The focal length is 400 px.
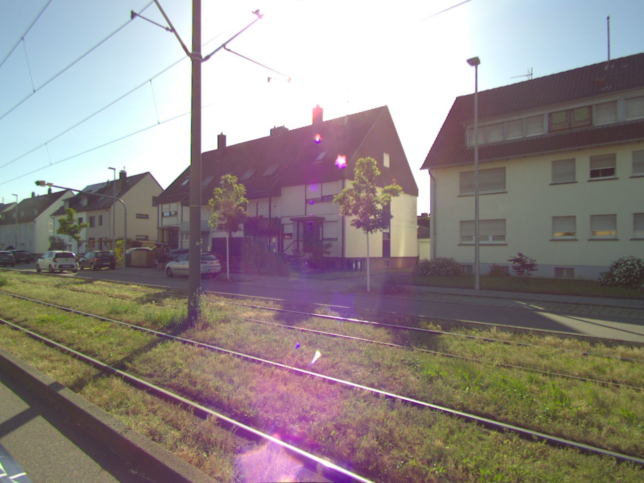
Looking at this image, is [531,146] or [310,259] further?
[310,259]

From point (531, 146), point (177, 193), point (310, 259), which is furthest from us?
point (177, 193)

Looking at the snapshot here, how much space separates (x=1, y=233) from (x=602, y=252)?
92.1 m

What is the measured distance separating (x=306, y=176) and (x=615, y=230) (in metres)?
18.0

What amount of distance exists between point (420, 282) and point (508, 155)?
8.10m

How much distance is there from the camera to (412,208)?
35.3m

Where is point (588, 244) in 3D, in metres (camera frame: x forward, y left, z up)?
(18.83, -12.08, -0.13)

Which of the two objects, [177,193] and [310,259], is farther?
[177,193]

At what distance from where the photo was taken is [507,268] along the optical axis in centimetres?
2102

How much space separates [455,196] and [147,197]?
42533 millimetres

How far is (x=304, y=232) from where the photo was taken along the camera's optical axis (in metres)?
29.3

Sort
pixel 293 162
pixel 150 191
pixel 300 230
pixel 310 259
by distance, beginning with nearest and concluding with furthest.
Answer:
pixel 310 259 < pixel 300 230 < pixel 293 162 < pixel 150 191

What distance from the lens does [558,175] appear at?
19.7 meters

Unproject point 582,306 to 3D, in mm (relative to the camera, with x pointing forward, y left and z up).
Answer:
(11238, -7045, -1708)

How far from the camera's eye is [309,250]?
2911 centimetres

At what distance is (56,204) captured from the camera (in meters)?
66.4

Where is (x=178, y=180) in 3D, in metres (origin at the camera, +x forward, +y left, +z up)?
(42.83, 15.55, 6.38)

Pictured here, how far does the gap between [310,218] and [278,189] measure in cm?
477

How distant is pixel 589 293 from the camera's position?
1372 centimetres

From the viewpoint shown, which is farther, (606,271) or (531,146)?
(531,146)

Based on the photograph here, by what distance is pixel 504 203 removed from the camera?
2106cm

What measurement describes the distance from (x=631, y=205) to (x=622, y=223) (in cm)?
81

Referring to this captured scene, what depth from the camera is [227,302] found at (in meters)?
10.5
